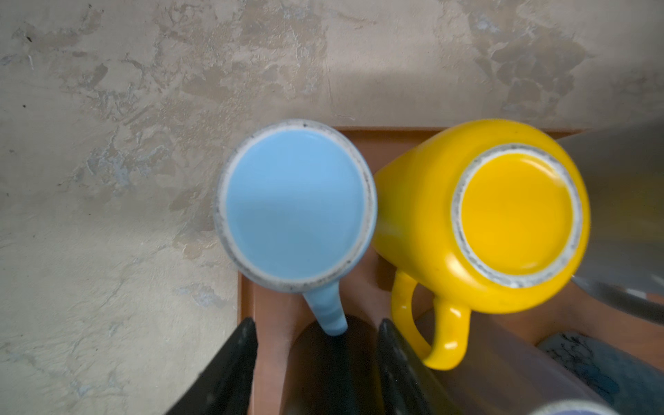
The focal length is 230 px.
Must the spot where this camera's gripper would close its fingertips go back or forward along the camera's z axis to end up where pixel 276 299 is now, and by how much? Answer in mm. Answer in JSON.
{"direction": "forward", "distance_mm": 88}

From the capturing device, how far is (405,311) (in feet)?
0.519

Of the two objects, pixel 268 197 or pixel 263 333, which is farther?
pixel 263 333

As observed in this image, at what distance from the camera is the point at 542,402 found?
101 millimetres

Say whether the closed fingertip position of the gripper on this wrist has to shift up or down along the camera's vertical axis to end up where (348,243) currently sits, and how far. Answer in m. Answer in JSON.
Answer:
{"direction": "up", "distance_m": 0.037}

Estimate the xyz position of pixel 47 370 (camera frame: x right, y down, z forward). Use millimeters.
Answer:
(-209, 124, 179)

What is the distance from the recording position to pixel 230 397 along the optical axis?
2.78 inches

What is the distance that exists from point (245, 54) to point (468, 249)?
20.6 cm

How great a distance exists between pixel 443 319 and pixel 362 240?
63 millimetres

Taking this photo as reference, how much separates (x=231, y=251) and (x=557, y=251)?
12.3cm

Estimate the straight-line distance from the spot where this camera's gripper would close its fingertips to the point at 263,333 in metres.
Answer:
0.107

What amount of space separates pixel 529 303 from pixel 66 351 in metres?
0.302

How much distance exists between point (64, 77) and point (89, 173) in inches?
3.04

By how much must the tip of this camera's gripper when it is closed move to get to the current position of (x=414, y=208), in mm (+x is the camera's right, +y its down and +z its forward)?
(41, -48, 5)

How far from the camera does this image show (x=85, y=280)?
0.183m

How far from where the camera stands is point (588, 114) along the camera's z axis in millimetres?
199

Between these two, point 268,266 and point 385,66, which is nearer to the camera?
point 268,266

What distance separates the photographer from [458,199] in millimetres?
90

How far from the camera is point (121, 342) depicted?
0.596 ft

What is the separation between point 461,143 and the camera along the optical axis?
95 mm

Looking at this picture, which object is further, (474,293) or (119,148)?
(119,148)

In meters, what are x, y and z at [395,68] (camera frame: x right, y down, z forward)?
(0.065, -0.104, 0.197)

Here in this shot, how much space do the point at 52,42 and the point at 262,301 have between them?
0.864 ft

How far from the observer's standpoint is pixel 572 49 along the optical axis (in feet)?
0.661

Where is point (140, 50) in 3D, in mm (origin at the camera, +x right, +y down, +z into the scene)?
(-147, -116, 192)
